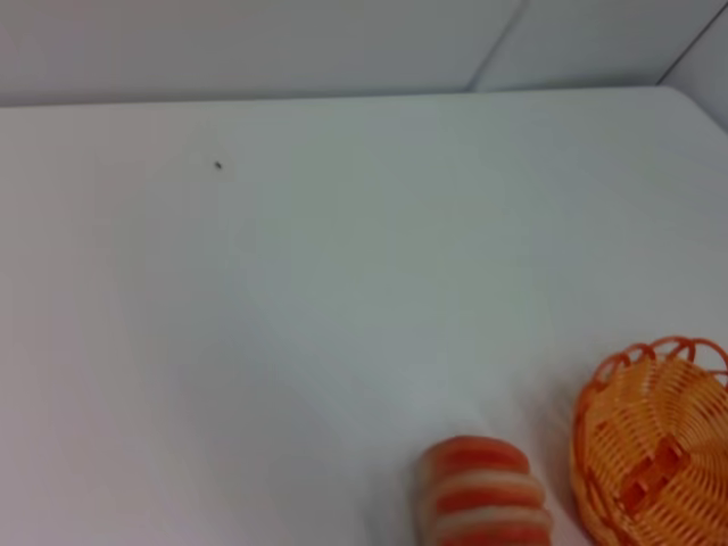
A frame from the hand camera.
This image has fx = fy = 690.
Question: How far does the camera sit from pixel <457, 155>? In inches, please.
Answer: Measured from the camera, pixel <457, 155> is 20.5 in away.

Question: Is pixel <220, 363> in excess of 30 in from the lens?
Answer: No.

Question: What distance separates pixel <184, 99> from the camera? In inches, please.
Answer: Pixel <184, 99> appears at a camera distance of 16.8 in.

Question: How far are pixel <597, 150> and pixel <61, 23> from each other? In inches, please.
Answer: distance from pixel <597, 150> to pixel <61, 23> is roughly 18.2 in

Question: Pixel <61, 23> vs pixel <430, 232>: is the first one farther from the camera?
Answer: No.

